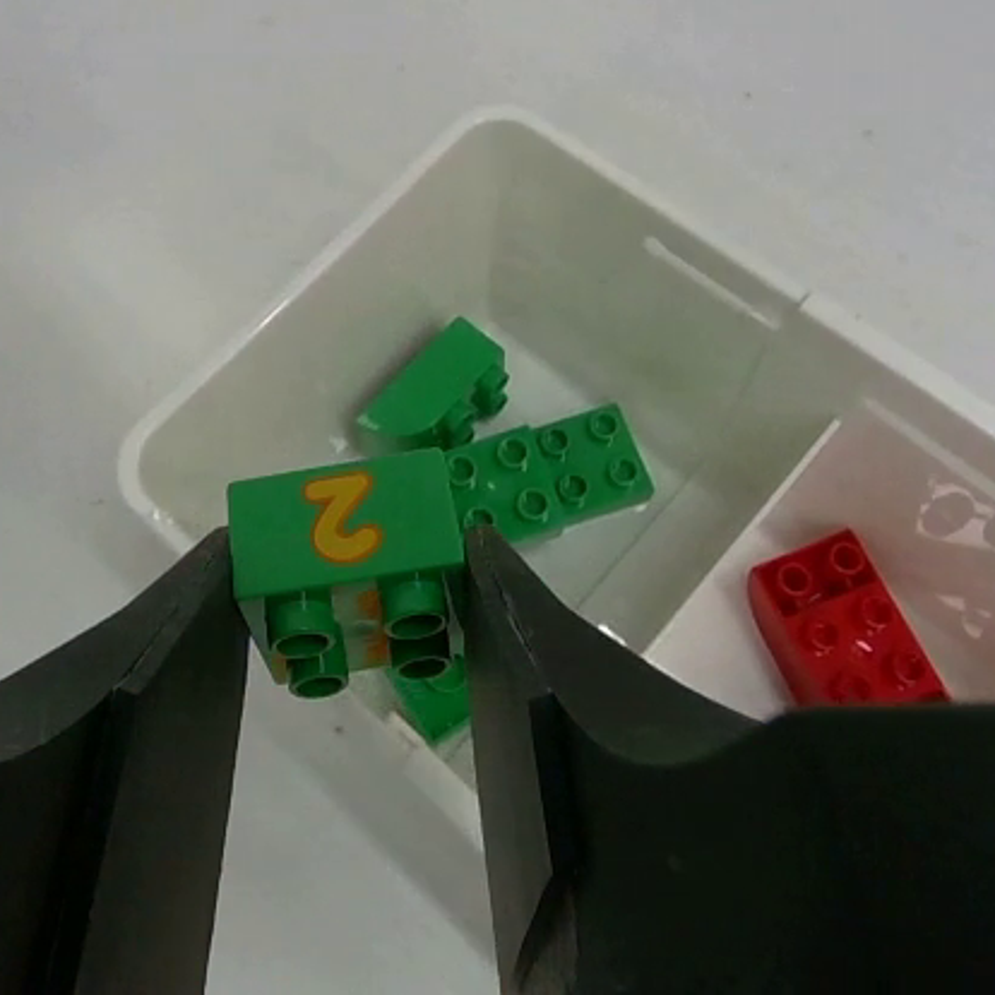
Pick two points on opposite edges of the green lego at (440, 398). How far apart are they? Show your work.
Actual span ≈ 2.8 cm
Edges: (406, 364), (473, 430)
Span in pixels = √((473 − 406)² + (430 − 364)²) = 94 px
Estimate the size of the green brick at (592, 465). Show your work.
Actual span ≈ 3.0 cm
Edges: (576, 417), (607, 511)
Span in pixels = √((607 − 576)² + (511 − 417)²) = 99 px
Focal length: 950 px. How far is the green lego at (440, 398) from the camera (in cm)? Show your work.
Distance from the camera = focal length × actual span / span in pixels = 950 × 2.8 / 94 = 28.3 cm
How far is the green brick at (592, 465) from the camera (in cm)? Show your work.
Distance from the camera = focal length × actual span / span in pixels = 950 × 3.0 / 99 = 28.8 cm
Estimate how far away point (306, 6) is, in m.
0.388
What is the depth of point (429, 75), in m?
0.369
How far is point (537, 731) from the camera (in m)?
0.074
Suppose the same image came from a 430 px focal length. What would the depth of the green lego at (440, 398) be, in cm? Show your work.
Distance from the camera = focal length × actual span / span in pixels = 430 × 2.8 / 94 = 12.8 cm
